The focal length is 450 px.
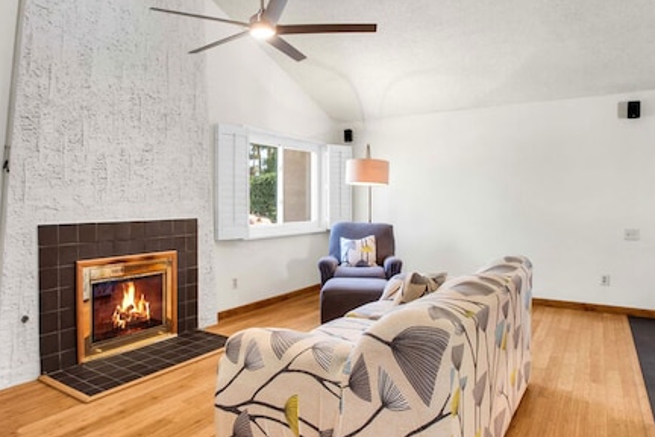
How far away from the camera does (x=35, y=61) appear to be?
9.27 ft

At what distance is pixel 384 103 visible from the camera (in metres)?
5.91

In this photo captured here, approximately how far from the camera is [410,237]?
241 inches

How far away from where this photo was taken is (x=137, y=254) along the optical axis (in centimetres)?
358

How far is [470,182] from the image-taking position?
5.72 metres

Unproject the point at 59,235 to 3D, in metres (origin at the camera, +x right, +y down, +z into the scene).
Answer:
(-1.93, 0.13, 3.02)

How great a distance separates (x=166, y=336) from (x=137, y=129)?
71.2 inches

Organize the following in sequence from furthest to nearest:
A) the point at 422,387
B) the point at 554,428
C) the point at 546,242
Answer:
the point at 546,242 > the point at 554,428 > the point at 422,387

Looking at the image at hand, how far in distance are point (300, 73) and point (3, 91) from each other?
3391 mm

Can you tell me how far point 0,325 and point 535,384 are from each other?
363 cm

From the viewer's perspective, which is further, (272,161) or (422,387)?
(272,161)

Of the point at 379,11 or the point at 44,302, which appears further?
the point at 379,11

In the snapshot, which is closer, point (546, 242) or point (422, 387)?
point (422, 387)

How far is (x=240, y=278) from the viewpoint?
481 centimetres

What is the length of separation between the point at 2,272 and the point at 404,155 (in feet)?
15.7

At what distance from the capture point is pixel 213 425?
247 cm

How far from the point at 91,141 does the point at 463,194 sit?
14.1 ft

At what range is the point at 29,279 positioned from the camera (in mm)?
2869

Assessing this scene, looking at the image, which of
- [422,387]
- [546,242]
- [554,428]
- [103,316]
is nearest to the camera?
[422,387]

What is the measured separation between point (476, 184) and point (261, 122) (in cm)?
272

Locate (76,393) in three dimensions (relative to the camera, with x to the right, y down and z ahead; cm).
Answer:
(-161, 112, 272)

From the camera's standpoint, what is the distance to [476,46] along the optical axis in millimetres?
4586

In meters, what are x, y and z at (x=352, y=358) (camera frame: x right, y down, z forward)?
(0.08, 0.49, 1.59)
